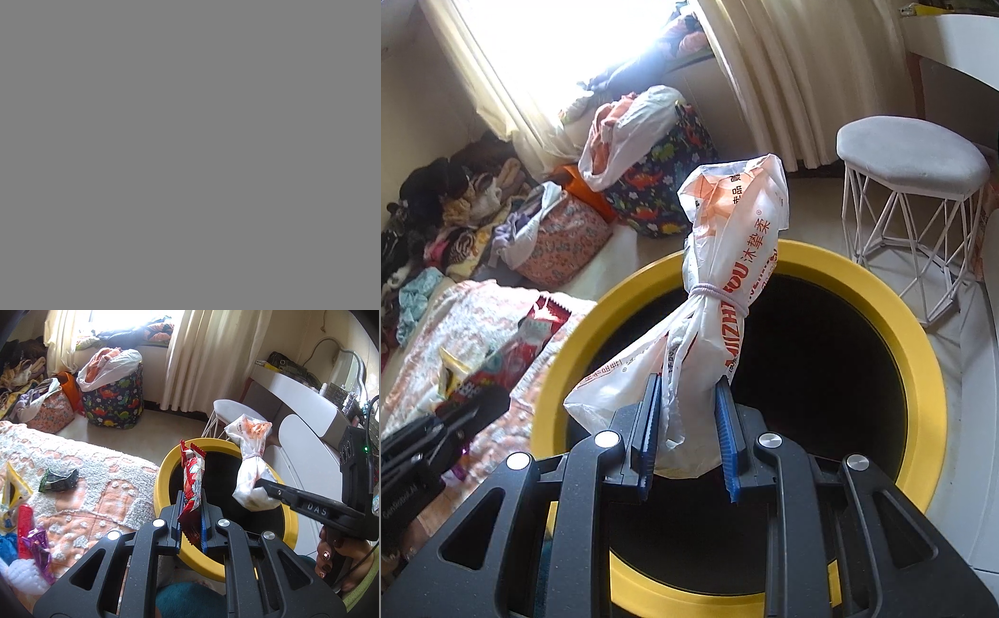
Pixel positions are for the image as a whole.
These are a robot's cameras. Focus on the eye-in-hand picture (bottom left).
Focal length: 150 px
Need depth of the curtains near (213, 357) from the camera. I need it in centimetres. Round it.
About 92 cm from the camera.
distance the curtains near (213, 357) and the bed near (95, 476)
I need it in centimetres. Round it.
Approximately 115 cm.
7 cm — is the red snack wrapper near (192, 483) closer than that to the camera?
No
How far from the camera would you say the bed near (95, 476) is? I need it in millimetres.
203 mm, roughly.
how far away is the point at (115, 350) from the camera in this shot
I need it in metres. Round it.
Depth: 0.71 m.
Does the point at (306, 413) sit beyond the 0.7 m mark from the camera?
No
